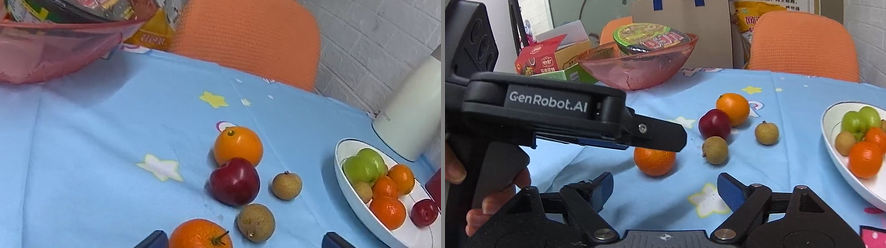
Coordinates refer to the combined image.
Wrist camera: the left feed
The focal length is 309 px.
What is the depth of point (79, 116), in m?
0.24
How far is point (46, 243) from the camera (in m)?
0.15
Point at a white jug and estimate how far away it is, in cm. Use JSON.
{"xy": [421, 101], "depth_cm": 52.9}
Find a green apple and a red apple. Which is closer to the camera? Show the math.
Green apple: pixel (365, 165), depth ≈ 34.1 cm
Red apple: pixel (235, 181), depth ≈ 23.0 cm
Compare the depths: 23.0 < 34.1
Closer: red apple
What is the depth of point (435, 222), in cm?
37.1
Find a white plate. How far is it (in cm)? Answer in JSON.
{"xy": [423, 239], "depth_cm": 35.0}
